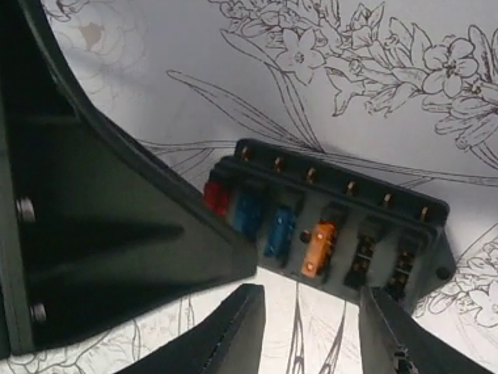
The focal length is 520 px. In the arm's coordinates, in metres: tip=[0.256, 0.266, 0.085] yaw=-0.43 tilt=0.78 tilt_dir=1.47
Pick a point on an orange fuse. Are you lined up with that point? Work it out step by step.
Orange fuse: at (321, 239)
Where the gripper would land if lowered vertically: (346, 262)
Gap right in the picture ≈ -0.008 m
Gap up in the picture ≈ 0.010 m
Picture right, in the arm's axes = (cos(yaw), sin(yaw)) = (cos(-0.43), sin(-0.43)) = (0.909, -0.417)
Picture up, in the arm's axes = (-sin(yaw), cos(yaw)) = (0.417, 0.909)
Move = gap right · picture right + gap up · picture up = -0.008 · (0.909, -0.417) + 0.010 · (0.417, 0.909) = (-0.003, 0.012) m
Target = tip + move = (0.256, 0.266) + (-0.003, 0.012) = (0.253, 0.278) m
Length of the move = √((-0.003)² + 0.012²) = 0.012 m
Lined up (within 0.02 m)? 0.012 < 0.02, so yes
